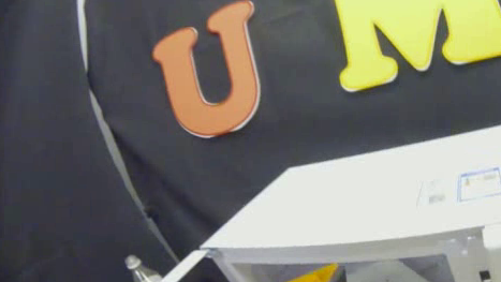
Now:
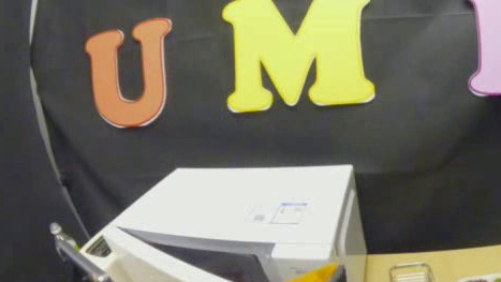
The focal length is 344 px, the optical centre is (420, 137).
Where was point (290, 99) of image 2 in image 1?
[420, 62]
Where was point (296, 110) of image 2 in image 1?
[429, 76]
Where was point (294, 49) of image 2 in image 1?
[414, 4]
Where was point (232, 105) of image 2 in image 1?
[346, 83]
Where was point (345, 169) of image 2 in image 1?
out of view
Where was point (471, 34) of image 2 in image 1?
out of view
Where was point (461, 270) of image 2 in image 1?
out of view
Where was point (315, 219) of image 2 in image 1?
out of view
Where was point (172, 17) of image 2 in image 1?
out of view
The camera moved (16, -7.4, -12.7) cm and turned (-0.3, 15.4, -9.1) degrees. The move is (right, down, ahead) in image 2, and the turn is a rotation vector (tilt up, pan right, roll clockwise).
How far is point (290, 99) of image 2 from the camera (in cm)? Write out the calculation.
In image 1: (420, 62)
Lens distortion: too large to triangulate
Estimated depth ~ 73.7 cm
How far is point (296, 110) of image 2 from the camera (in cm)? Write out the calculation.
In image 1: (429, 76)
Lens distortion: too large to triangulate
Estimated depth ~ 74.2 cm
